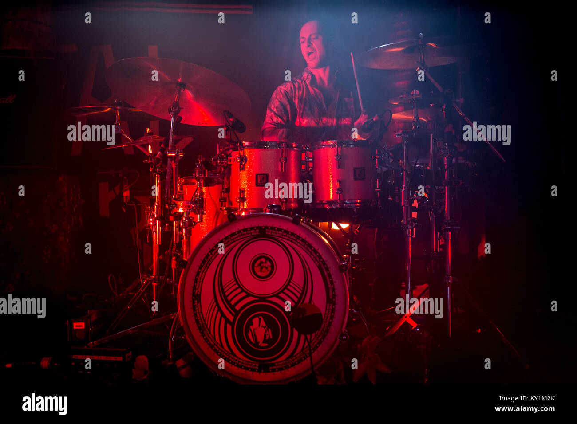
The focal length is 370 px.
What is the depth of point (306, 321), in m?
1.983
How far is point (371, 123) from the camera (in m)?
2.744
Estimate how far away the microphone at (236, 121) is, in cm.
296.5
